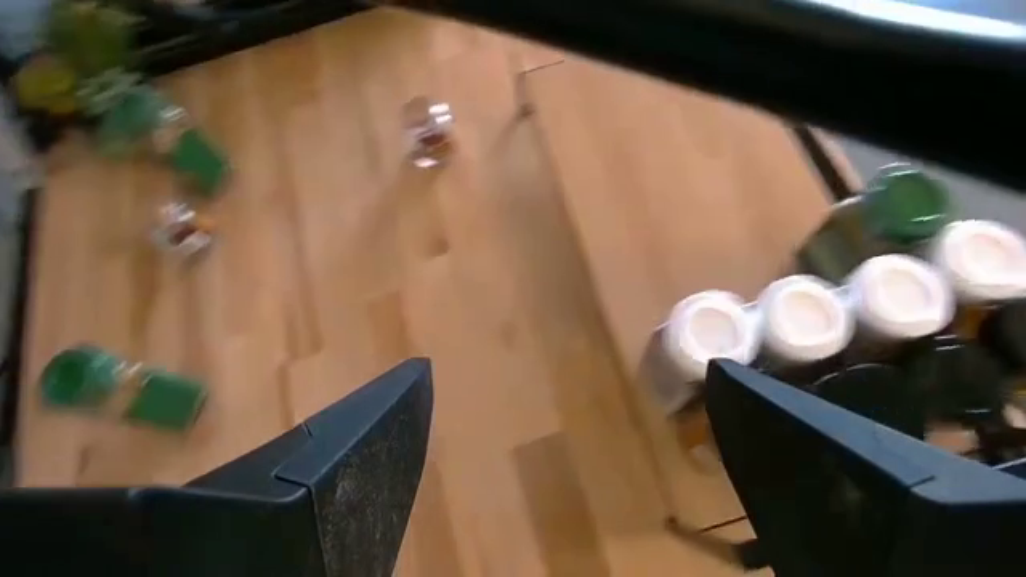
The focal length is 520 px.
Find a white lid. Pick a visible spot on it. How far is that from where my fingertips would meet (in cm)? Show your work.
Where the fingertips would meet: at (573, 379), depth ≈ 10.9 cm
White lid: at (807, 314), depth ≈ 26.1 cm
Forward = object depth - fingertip depth = 26.1 - 10.9 = 15.2 cm
Right of the fingertips ≈ 13.3 cm
Down from the fingertips ≈ -0.6 cm
Straight-line distance = √(forward² + right² + down²) = √(15.2² + 13.3² + (-0.6)²) = 20.2 cm
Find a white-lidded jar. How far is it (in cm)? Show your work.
Position in the image: (900, 289)
Edges: (854, 309), (946, 283)
Span in pixels = √((946 - 854)² + (309 - 283)²) = 96 px
Actual span ≈ 4.8 cm
Distance from the camera = focal length × actual span / span in pixels = 520 × 4.8 / 96 = 26.0 cm
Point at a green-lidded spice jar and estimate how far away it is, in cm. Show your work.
Position in the image: (90, 382)
Edges: (118, 414), (128, 362)
Span in pixels = √((128 - 118)² + (414 - 362)²) = 53 px
Actual span ≈ 3.7 cm
Distance from the camera = focal length × actual span / span in pixels = 520 × 3.7 / 53 = 36.3 cm
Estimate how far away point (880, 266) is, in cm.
26.7
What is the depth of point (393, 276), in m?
0.47
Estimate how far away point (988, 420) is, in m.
0.24
